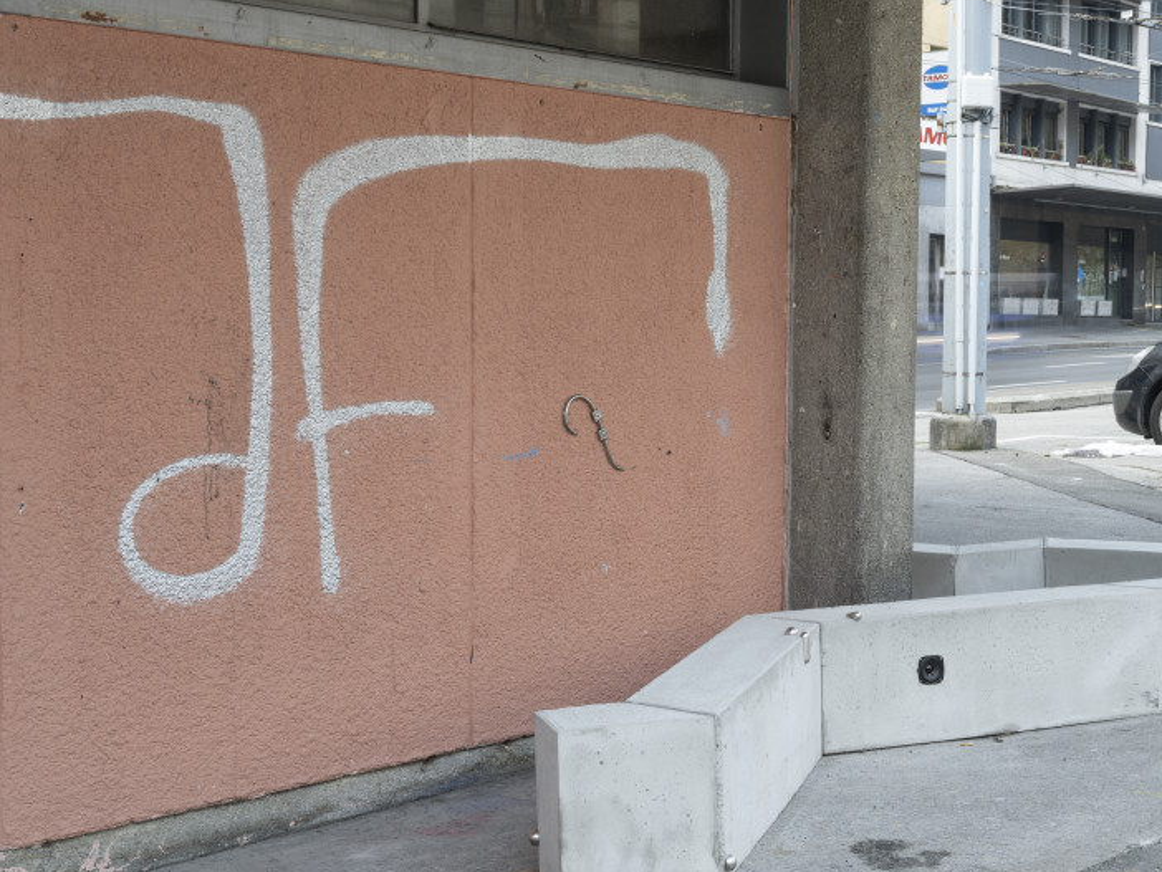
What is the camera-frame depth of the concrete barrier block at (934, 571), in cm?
723.0
